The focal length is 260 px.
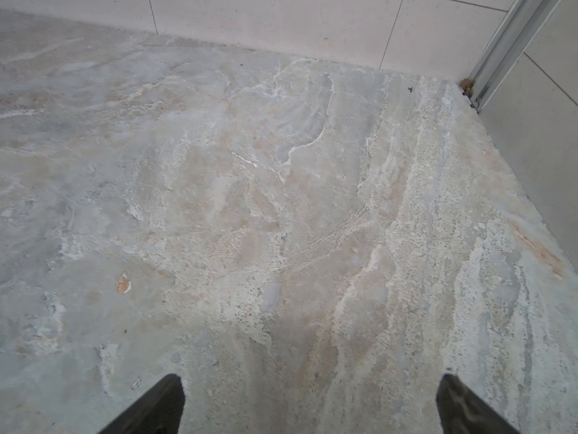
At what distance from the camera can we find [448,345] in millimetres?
158

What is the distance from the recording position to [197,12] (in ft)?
1.197

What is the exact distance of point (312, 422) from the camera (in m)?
0.128

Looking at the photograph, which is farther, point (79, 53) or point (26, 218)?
point (79, 53)

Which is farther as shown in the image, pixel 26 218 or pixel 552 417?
pixel 26 218

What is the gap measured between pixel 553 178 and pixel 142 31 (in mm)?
541

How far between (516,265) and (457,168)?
0.344 ft

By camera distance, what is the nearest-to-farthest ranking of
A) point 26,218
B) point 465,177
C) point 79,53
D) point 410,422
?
point 410,422
point 26,218
point 465,177
point 79,53

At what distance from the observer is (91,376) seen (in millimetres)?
132

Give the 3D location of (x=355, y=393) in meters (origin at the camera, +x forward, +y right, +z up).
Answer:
(0.137, 0.038, -0.092)

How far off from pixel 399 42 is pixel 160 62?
0.311 meters

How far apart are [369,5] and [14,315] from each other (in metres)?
0.443

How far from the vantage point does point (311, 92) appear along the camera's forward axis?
314 millimetres

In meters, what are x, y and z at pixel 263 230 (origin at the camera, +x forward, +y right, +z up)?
(0.194, -0.018, -0.011)

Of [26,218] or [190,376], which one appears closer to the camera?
[190,376]

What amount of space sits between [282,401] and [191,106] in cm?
25.3

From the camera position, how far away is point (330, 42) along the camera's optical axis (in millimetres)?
384

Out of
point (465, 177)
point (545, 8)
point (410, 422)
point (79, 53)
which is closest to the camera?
point (410, 422)

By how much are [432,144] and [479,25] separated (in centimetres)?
21.0

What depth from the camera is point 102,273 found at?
164 millimetres

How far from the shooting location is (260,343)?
0.149 m

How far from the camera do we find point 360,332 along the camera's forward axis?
0.516ft

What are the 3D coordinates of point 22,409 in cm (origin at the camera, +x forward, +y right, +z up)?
(12.2, -12.4, -8.4)
